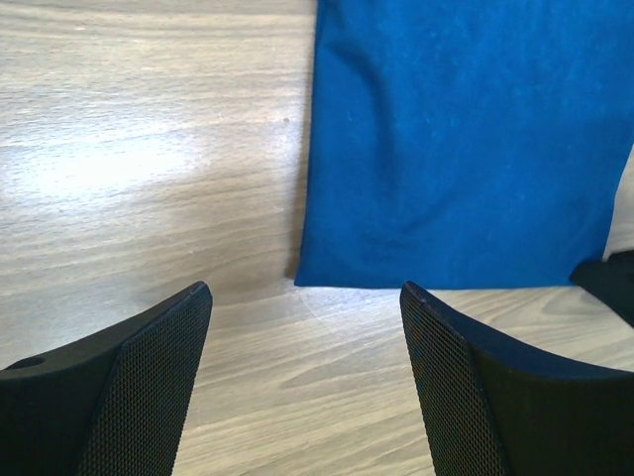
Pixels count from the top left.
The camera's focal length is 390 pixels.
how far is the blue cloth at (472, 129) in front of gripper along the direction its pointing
around 0.112 m

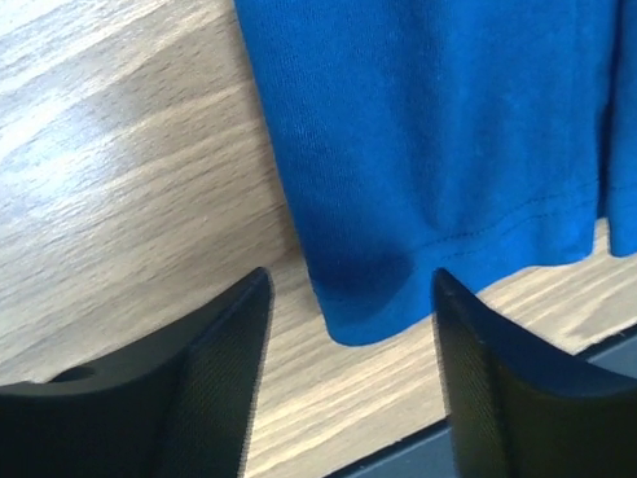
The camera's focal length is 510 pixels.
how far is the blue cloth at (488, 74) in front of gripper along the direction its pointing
around 0.039 m

